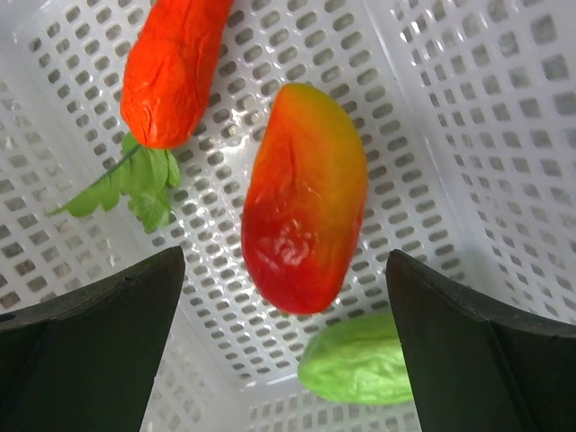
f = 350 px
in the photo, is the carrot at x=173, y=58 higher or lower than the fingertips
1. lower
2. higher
2.
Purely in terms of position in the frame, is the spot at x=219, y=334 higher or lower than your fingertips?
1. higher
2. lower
2.
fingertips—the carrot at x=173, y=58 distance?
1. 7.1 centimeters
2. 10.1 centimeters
2.
